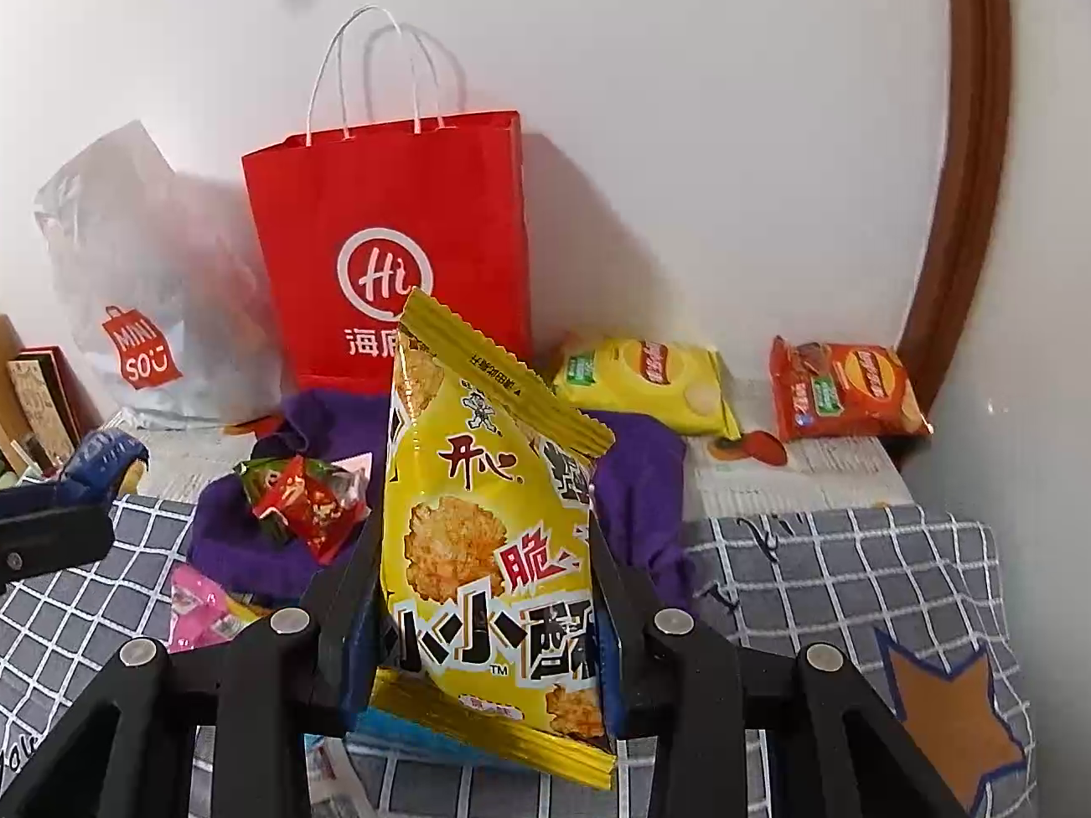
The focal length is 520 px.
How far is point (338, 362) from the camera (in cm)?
47.3
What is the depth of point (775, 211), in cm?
42.7
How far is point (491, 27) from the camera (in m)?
0.367
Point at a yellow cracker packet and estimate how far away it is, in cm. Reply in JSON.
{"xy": [483, 572], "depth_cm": 8.4}
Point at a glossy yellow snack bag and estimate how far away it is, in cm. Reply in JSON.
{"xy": [669, 383], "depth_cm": 46.0}
